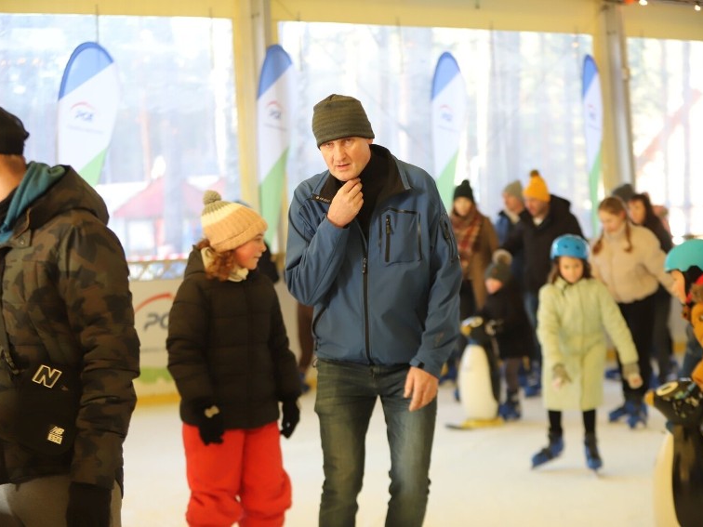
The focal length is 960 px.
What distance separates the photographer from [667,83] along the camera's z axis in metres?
10.4

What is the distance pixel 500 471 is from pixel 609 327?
3.15 feet

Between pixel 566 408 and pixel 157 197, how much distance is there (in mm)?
4671

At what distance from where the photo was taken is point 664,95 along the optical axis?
34.2ft

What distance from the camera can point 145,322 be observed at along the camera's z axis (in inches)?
317

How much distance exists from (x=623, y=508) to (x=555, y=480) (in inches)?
23.9

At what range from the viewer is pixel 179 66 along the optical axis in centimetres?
843

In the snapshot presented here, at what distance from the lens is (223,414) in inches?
128

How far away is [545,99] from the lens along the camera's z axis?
9663mm

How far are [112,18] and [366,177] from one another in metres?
6.11

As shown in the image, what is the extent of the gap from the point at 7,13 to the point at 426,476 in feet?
21.6

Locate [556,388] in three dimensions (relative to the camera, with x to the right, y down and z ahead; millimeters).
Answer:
(1034, 633, 4819)

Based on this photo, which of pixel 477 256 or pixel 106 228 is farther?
pixel 477 256

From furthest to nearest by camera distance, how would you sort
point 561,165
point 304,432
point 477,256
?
point 561,165, point 477,256, point 304,432

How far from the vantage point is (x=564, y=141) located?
32.0 feet

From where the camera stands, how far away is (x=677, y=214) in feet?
34.5

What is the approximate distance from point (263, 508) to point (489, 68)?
273 inches

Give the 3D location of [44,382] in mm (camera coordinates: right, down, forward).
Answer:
(-630, 244, 1969)

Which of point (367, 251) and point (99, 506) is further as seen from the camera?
point (367, 251)

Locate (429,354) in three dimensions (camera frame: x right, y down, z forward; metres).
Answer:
(0.21, 0.25, 2.65)

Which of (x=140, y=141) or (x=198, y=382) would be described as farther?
(x=140, y=141)

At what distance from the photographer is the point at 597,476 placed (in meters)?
4.90

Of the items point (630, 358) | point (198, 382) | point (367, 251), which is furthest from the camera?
point (630, 358)
